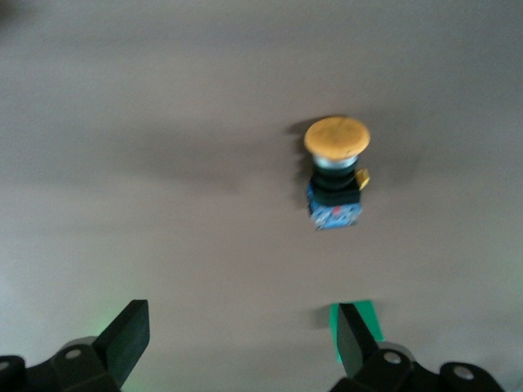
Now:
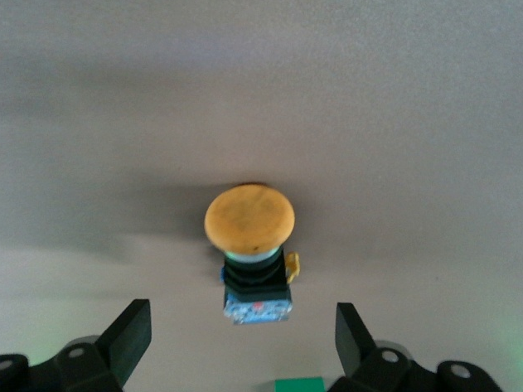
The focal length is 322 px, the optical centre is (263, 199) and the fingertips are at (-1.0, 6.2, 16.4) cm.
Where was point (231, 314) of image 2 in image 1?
[315, 220]
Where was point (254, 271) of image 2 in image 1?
[338, 177]
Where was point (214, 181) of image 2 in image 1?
[307, 115]
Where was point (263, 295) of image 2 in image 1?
[342, 199]
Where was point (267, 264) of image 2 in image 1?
[347, 172]
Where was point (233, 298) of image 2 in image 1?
[318, 205]
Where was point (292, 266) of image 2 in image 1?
[363, 178]
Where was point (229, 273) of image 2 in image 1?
[317, 183]
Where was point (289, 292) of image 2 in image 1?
[360, 198]
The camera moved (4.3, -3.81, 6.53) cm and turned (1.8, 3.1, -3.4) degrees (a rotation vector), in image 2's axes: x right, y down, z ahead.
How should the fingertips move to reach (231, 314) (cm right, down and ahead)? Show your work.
In image 1: (315, 220)
Lens distortion: small
With the camera's turn undone = (315, 220) rotated by (-1.8, -3.1, 3.4) degrees = (296, 233)
Shift in y = 233 − 314 = -81 px
Pixels from centre = 233 − 199 = 34 px
Depth = (focal length × move down − pixels from centre × move ahead) / shift = (322 × (-3.81) − 34 × 6.53) / (-81) = (-1226.82 − 222.02) / (-81) = -1448.84 / (-81) = 17.9 cm
Right of the camera = (x − centre x) × depth / focal length = (231 − 263) × 17.9 / 322 = -1.8 cm
Down from the camera = (y − centre y) × depth / focal length = (314 − 199) × 17.9 / 322 = 6.4 cm
Offset = (right, down, depth) − fingertips = (-1.8, 6.4, 17.9) − (-1.0, 6.2, 16.4) = (-0.8, 0.2, 1.5) cm
If I closed now, would that point be between the fingertips? maybe
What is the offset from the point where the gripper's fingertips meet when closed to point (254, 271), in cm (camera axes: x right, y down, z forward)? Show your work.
In image 1: (338, 177)
Lens distortion: small
With the camera's turn undone = (338, 177) rotated by (-1.8, -3.1, 3.4) degrees = (321, 191)
Shift in y = 191 − 271 = -80 px
Pixels from centre = 191 − 199 = -8 px
Depth = (focal length × move down − pixels from centre × move ahead) / shift = (322 × (-3.81) − (-8) × 6.53) / (-80) = (-1226.82 − (-52.24)) / (-80) = -1174.58 / (-80) = 14.7 cm
Right of the camera = (x − centre x) × depth / focal length = (254 − 263) × 14.7 / 322 = -0.4 cm
Down from the camera = (y − centre y) × depth / focal length = (271 − 199) × 14.7 / 322 = 3.3 cm
Offset = (right, down, depth) − fingertips = (-0.4, 3.3, 14.7) − (-1.0, 6.2, 16.4) = (0.6, -2.9, -1.7) cm
If I closed now, would that point be between the fingertips? no
